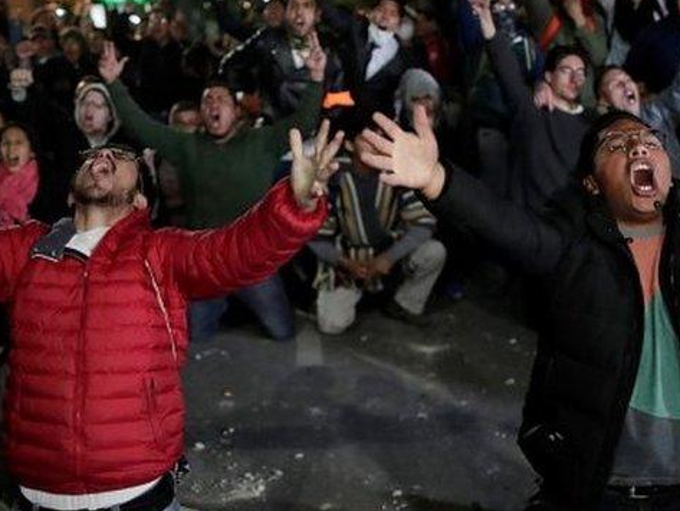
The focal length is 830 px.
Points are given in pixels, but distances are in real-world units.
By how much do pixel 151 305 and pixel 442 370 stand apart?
322 centimetres

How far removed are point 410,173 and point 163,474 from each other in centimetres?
138

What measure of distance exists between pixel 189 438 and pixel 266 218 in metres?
2.51

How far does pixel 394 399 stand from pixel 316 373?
2.29ft

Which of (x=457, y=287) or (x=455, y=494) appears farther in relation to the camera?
(x=457, y=287)

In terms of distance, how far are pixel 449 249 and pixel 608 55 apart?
2.63 m

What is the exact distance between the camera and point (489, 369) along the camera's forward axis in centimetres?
567

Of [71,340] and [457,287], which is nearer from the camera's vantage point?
[71,340]

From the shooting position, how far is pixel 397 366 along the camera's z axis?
577 cm

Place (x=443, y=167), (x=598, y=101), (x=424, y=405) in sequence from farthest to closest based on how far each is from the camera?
(x=598, y=101), (x=424, y=405), (x=443, y=167)

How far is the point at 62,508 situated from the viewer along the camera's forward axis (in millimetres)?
2754

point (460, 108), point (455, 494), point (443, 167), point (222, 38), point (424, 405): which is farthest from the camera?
point (222, 38)

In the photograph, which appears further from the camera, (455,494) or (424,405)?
(424,405)

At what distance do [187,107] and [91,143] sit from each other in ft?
3.81

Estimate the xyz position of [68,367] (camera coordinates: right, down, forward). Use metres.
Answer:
(-0.90, 0.37, 2.72)

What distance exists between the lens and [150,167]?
6.51 meters

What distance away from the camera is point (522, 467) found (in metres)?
4.41

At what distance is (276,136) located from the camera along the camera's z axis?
6.45m

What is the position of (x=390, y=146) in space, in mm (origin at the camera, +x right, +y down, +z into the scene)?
(141, -306, 2368)

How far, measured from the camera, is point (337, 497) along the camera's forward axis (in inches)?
163

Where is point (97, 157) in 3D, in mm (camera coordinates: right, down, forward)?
(-883, -353, 3033)

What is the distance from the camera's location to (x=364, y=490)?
13.8ft

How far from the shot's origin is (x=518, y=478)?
14.1 feet
